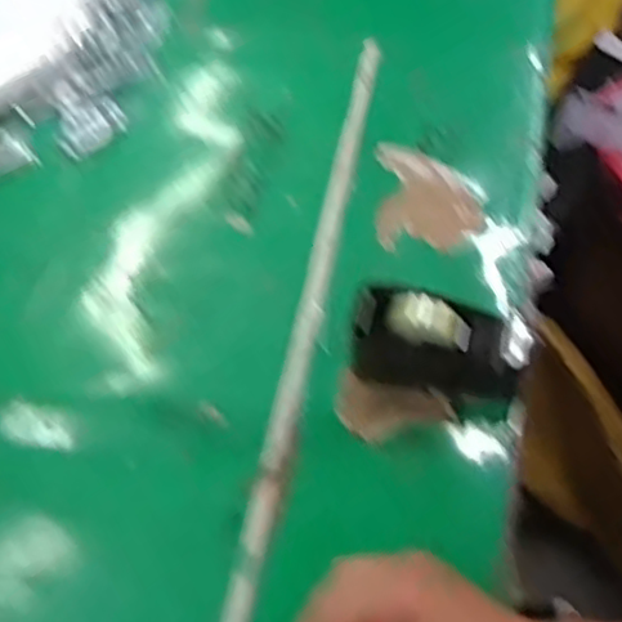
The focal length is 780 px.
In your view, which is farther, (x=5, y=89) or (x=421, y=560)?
(x=5, y=89)

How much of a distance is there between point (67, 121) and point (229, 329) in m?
0.240

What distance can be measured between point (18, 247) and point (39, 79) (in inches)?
6.07

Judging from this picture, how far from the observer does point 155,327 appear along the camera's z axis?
599 millimetres

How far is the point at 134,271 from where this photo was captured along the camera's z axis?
2.034 ft

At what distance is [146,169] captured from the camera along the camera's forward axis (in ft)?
2.132

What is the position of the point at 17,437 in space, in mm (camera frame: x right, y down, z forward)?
(-190, 79, 574)

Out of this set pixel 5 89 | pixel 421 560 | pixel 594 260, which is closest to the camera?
pixel 421 560

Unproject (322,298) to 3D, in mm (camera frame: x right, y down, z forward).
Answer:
(10, -11, 570)

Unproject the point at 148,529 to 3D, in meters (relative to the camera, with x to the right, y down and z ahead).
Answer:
(-0.098, 0.134, 0.543)

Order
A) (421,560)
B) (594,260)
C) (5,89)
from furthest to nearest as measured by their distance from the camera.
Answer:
(594,260)
(5,89)
(421,560)

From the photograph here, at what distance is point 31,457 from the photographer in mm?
567

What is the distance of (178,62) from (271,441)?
354mm

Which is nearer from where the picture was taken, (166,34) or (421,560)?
(421,560)

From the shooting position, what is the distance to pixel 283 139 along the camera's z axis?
0.637 meters

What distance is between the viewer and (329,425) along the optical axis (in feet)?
1.762

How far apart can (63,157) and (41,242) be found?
0.077 meters

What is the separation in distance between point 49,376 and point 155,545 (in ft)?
0.468

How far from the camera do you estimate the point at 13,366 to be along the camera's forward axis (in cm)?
59.7

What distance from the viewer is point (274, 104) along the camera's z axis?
65.5 cm

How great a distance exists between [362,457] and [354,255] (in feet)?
0.476

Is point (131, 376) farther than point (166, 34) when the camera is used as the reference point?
No

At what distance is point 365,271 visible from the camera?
574 millimetres
